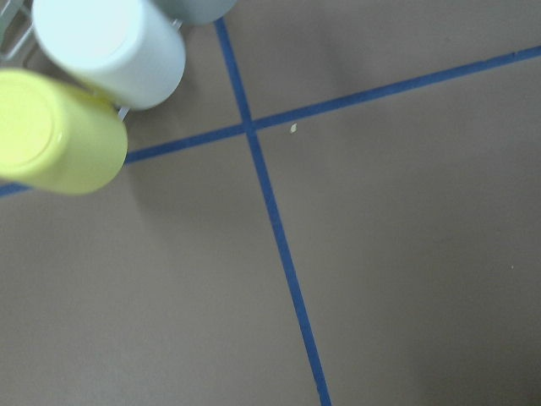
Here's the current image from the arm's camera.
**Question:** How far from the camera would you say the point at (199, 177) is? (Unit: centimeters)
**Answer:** 36.2 centimeters.

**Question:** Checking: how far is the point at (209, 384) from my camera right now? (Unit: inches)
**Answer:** 14.5 inches.

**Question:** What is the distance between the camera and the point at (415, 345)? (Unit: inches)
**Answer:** 15.0 inches.

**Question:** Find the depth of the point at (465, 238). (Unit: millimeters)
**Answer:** 380 millimeters.

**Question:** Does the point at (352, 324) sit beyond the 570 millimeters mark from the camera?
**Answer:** Nope.

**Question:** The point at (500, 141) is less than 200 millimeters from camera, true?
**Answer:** Nope.

